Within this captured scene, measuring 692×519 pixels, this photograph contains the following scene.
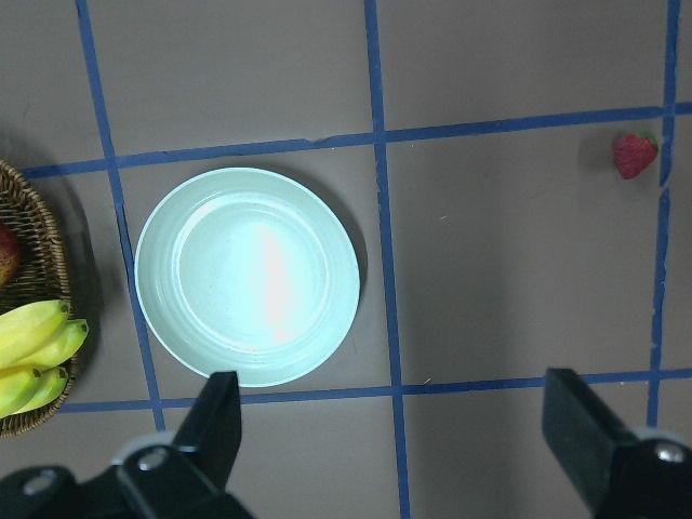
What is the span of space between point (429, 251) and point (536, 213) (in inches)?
3.83

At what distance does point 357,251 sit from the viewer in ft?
1.486

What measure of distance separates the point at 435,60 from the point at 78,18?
299 mm

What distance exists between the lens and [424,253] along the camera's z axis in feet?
1.477

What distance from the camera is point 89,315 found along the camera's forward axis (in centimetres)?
48.0

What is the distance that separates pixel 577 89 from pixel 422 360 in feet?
0.886

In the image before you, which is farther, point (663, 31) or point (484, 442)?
point (484, 442)

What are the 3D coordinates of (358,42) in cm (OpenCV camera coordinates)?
(0.3, -17.6, 41.3)

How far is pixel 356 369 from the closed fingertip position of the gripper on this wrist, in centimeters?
32.7

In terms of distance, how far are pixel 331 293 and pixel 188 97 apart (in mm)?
208

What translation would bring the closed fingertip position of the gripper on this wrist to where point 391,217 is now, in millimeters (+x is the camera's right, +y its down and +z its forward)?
(22, -74, 286)

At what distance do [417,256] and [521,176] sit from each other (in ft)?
0.366

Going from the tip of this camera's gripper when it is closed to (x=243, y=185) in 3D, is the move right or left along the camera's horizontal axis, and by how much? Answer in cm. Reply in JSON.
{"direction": "left", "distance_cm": 10.5}

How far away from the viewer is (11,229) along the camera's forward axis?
0.452 meters

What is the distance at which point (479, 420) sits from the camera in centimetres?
48.5

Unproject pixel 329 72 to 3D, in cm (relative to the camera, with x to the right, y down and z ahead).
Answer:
(-2.1, -15.4, 42.0)

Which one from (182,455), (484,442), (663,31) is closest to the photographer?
(182,455)

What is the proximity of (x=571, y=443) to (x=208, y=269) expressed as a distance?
382 millimetres

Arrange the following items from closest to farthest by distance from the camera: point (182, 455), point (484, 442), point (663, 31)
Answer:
point (182, 455)
point (663, 31)
point (484, 442)

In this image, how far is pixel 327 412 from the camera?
491 millimetres

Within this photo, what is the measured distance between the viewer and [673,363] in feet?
1.517

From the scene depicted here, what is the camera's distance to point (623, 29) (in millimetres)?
402

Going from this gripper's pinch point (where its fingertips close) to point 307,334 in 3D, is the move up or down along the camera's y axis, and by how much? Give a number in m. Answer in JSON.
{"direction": "down", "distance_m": 0.031}

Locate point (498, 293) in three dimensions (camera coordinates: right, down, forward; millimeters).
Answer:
(130, 32, 455)

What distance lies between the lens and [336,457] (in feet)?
1.648

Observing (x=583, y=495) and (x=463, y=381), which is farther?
(x=463, y=381)

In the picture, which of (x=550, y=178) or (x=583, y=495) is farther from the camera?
(x=550, y=178)
